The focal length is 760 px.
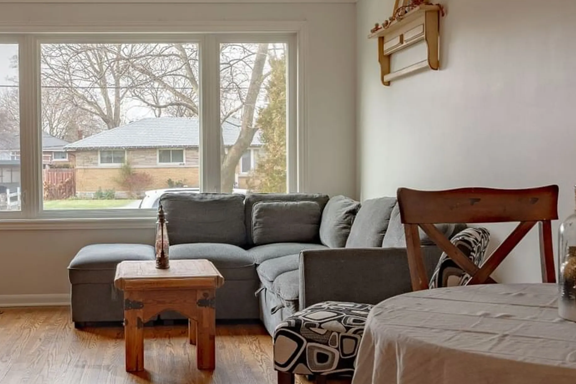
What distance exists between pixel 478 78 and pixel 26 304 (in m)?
3.63

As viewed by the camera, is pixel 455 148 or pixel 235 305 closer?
pixel 455 148

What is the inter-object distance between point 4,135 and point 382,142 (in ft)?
9.27

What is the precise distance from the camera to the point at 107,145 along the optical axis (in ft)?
18.8

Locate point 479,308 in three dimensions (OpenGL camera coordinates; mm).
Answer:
(409, -254, -1706)

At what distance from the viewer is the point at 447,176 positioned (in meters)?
4.13

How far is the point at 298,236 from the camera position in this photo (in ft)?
17.8

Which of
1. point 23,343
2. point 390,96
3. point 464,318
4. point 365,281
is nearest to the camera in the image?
point 464,318

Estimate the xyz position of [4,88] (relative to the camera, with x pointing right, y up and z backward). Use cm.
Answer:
(-217, 79, -557)

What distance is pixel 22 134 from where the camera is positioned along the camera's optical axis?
5.59 m

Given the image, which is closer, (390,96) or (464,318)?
(464,318)

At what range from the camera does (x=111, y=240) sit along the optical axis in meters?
5.65

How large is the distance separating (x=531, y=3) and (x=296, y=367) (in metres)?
1.78

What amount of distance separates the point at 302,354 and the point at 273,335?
2.02 feet

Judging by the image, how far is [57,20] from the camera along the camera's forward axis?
5.51m

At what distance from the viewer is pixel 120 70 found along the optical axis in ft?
18.9

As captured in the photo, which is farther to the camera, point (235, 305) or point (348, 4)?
point (348, 4)

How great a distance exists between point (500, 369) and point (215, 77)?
15.6 feet

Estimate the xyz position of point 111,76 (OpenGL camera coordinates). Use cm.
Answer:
(-137, 89, -574)

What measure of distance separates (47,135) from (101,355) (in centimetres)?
224

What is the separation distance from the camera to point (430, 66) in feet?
14.0

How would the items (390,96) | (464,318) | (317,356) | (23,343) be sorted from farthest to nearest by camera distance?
(390,96) → (23,343) → (317,356) → (464,318)

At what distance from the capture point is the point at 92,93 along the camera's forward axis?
572 cm
